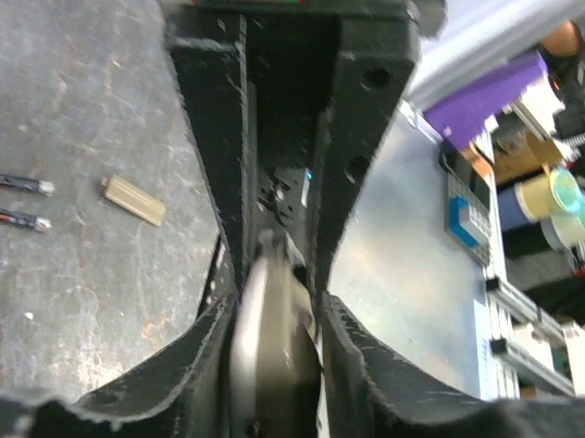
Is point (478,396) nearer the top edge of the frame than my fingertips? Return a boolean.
False
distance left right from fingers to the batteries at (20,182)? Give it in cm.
left by 19.4
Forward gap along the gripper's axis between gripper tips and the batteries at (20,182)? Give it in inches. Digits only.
7.0
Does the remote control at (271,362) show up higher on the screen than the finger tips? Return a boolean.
False
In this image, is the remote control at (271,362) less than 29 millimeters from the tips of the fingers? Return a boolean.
False
